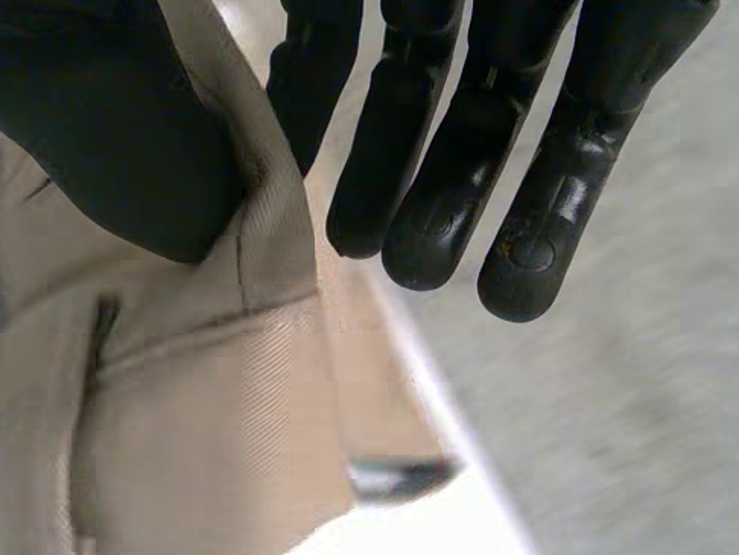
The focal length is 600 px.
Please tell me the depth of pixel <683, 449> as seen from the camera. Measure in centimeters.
Somewhere near 53.2 centimeters.

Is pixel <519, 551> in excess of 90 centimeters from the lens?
no

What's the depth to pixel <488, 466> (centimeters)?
Maybe 58.0 centimeters.

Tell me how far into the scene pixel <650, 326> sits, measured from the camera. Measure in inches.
Pixel <650, 326> sits about 21.1 inches away.

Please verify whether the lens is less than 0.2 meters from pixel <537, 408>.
no

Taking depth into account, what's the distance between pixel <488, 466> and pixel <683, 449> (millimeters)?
The distance is about 169 millimeters.

